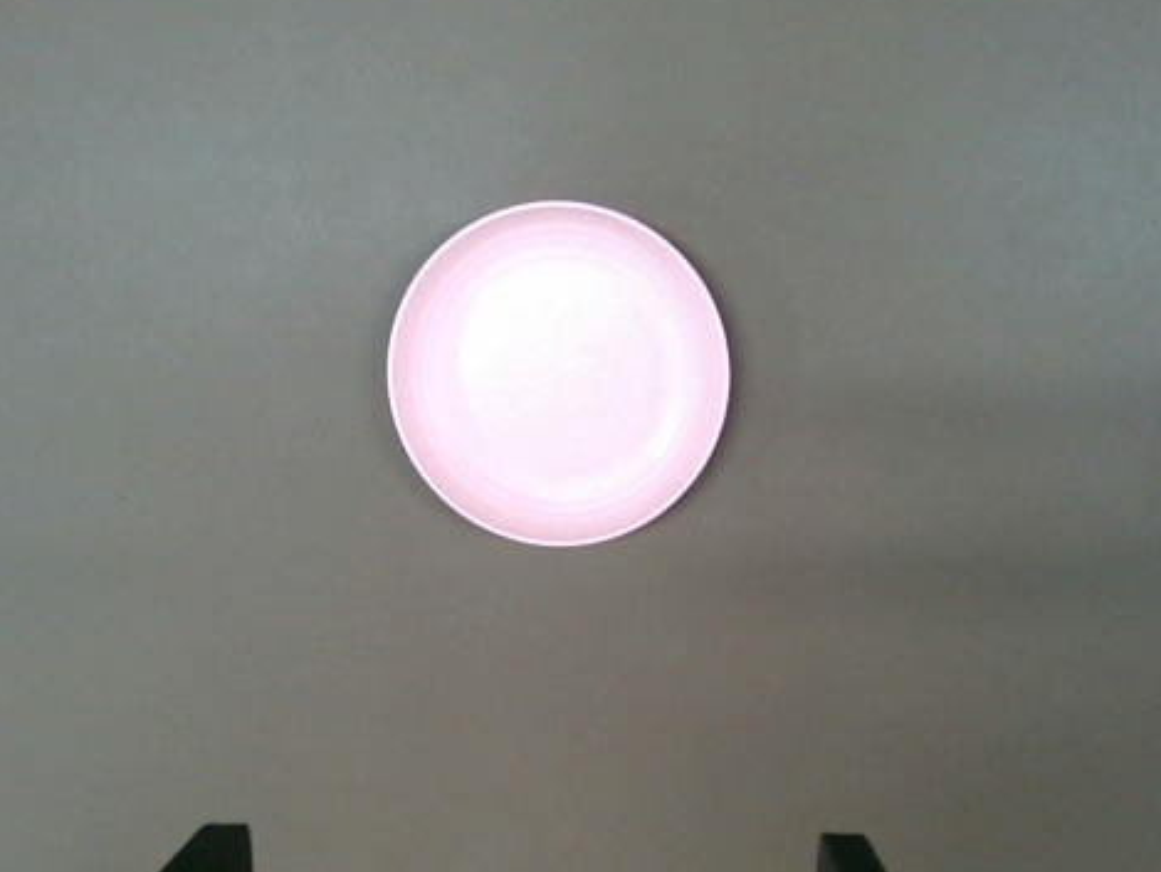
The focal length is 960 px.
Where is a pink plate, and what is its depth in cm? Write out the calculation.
Location: (557, 342)
Opposite edges: (558, 203), (558, 544)
Span in pixels = 544 − 203 = 341 px
Actual span ≈ 19.6 cm
Distance from the camera = focal length × actual span ÷ span in pixels = 960 × 19.6 ÷ 341 = 55.2 cm
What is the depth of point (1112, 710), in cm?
60.5
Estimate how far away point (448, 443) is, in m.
0.57
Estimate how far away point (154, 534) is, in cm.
61.5
